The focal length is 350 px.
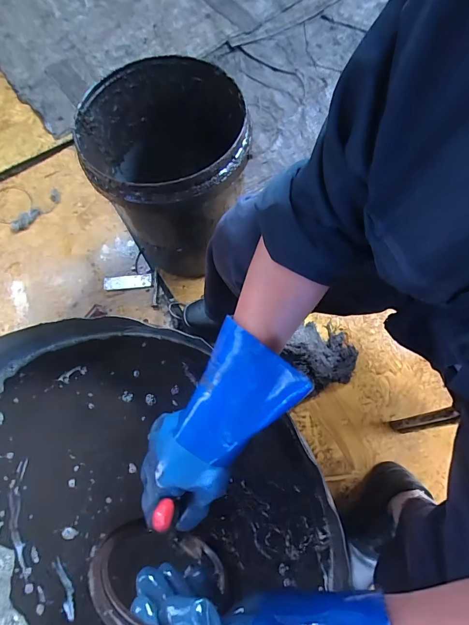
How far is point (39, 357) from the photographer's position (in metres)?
0.510

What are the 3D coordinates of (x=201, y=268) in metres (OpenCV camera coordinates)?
(-0.076, -0.102, 0.812)

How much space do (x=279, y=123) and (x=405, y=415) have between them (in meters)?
0.743

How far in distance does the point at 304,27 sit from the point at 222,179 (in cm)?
57.5

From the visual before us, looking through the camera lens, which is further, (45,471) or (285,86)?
(285,86)

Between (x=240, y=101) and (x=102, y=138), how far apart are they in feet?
0.880

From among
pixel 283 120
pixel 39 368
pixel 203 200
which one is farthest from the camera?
pixel 283 120

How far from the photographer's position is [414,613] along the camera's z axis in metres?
0.268

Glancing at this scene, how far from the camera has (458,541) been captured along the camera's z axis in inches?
13.63

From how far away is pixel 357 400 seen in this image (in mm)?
742

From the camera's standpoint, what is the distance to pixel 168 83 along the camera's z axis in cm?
65.1

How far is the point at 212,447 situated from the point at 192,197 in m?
0.402

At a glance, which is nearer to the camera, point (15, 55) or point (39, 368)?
point (39, 368)

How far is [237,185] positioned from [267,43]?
0.488 metres

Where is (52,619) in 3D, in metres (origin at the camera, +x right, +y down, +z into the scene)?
(-0.212, 0.358, 0.408)

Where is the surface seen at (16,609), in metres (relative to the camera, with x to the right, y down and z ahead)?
(-0.258, 0.353, 0.415)

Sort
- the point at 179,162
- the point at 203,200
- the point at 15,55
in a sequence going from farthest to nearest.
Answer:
1. the point at 15,55
2. the point at 179,162
3. the point at 203,200

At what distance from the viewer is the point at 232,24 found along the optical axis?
86.7cm

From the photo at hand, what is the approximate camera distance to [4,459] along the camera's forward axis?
1.538 ft

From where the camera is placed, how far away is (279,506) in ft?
1.423

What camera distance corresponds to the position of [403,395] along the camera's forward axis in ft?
2.424

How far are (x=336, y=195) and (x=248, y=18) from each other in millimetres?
859

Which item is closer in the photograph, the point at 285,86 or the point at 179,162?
the point at 179,162
